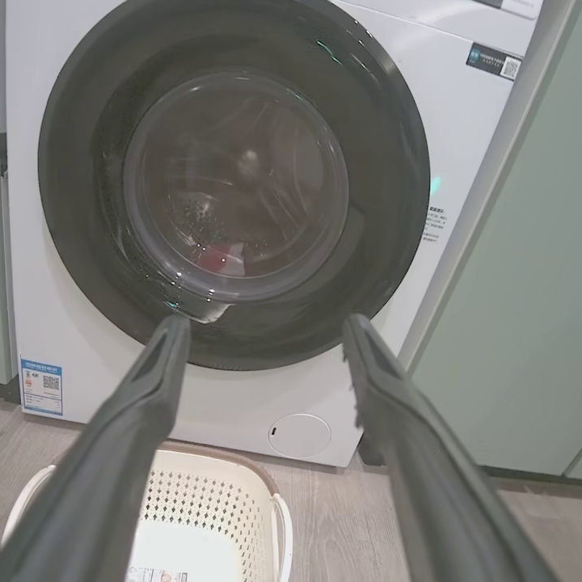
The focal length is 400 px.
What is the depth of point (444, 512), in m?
0.057
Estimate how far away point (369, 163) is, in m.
0.493
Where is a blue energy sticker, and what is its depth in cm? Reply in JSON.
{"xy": [40, 374], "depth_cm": 67.1}
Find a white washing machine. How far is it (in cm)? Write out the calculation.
Position in the image: (249, 136)
Opposite edges: (10, 232), (449, 232)
Apparent span = 449 − 10 = 439 px
Physical span ≈ 62.1 cm
Distance = focal length × physical span / apparent span = 400 × 62.1 / 439 = 56.6 cm
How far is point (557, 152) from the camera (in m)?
0.514
